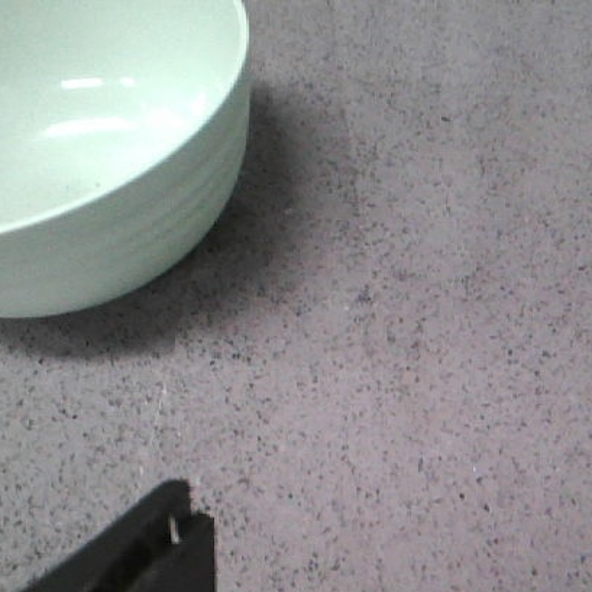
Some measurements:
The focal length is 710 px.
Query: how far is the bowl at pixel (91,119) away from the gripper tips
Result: 0.339 m
